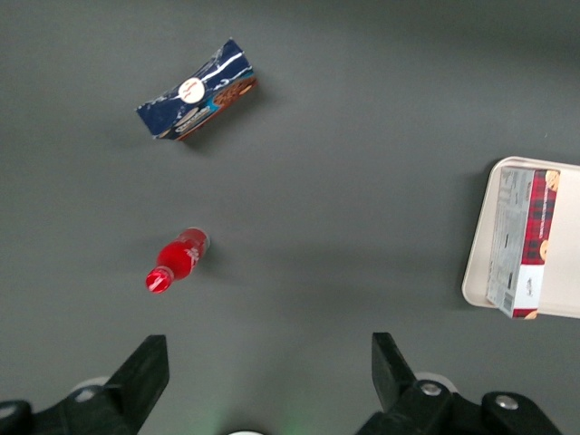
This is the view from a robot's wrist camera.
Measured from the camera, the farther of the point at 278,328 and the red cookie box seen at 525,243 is the point at 278,328.
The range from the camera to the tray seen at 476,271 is 59.0 cm.
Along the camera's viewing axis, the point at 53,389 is 63.4 cm out.
